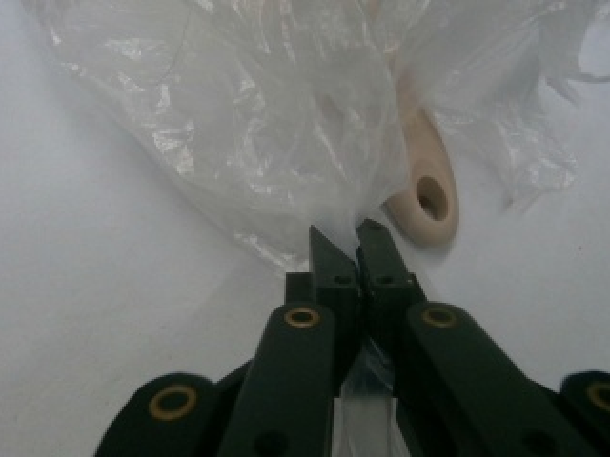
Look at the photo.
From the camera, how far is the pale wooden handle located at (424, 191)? roughly 10.4 centimetres
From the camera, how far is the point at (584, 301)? roughly 11.1 centimetres
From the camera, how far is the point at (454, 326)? roughly 7.0 centimetres
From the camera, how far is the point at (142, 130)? roughly 12.1 centimetres
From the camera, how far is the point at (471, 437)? roughly 5.1 centimetres
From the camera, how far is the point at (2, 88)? roughly 14.3 centimetres
